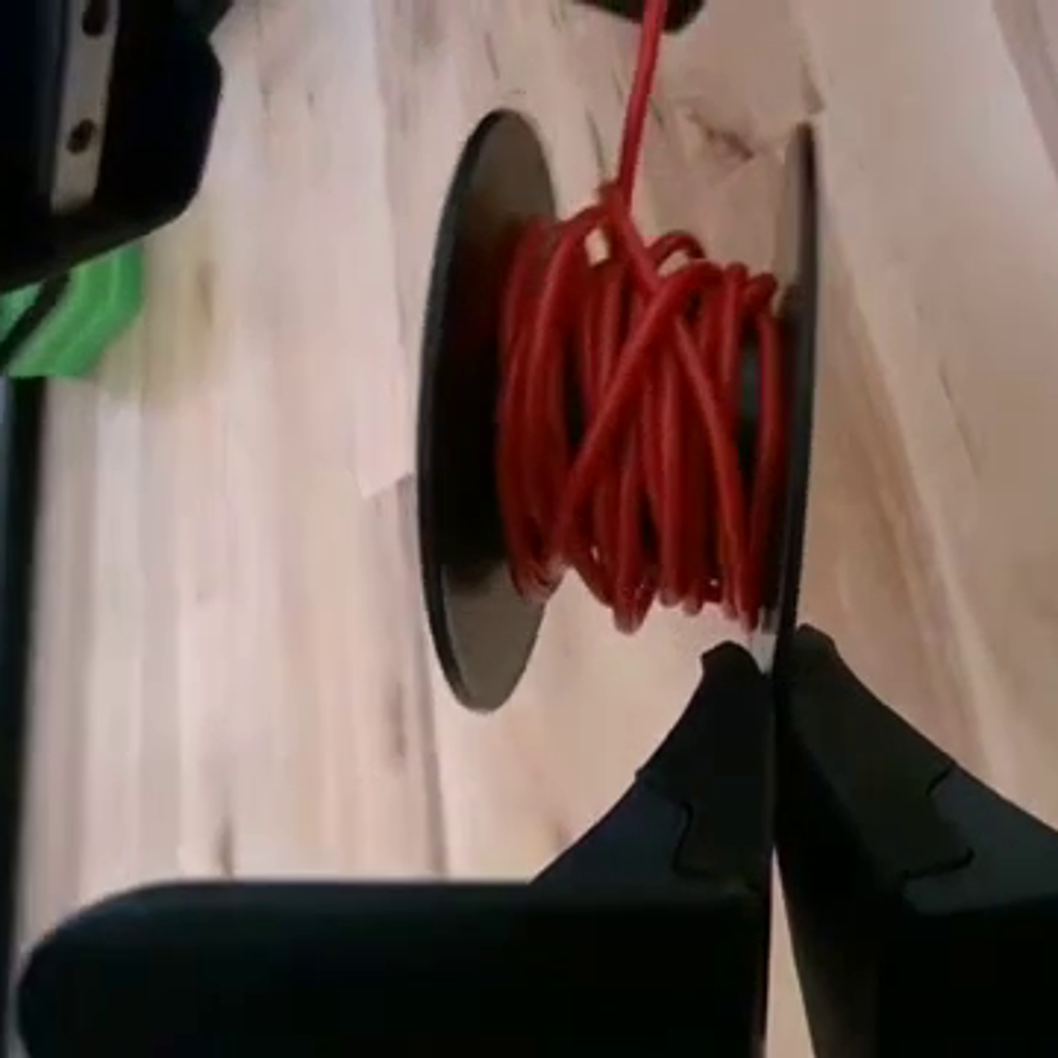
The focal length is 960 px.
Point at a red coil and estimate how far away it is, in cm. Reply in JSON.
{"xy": [639, 509], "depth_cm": 11.0}
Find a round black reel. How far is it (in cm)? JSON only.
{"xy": [468, 280], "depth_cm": 11.1}
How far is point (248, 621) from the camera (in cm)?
39.5
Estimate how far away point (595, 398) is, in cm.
10.8
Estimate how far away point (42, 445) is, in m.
0.597
